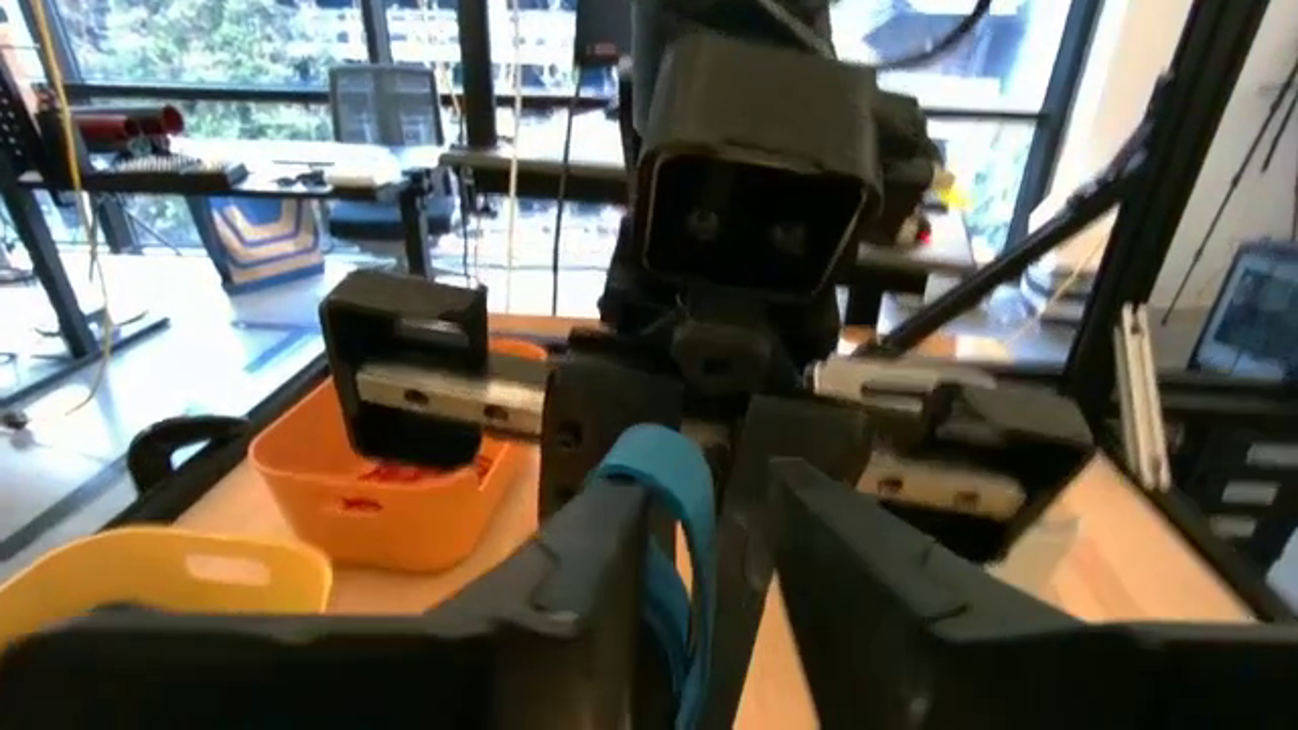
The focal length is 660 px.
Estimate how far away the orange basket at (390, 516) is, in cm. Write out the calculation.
Real size: about 15.3 cm
Opposite edges: (252, 444), (486, 523)
Size in the image = sqrt((486 - 252)^2 + (523 - 444)^2) = 247 px
Depth = focal length * real size / size in the image = 660 * 15.3 / 247 = 40.9 cm
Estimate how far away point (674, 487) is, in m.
0.100
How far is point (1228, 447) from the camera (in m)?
0.606
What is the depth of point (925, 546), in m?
0.073
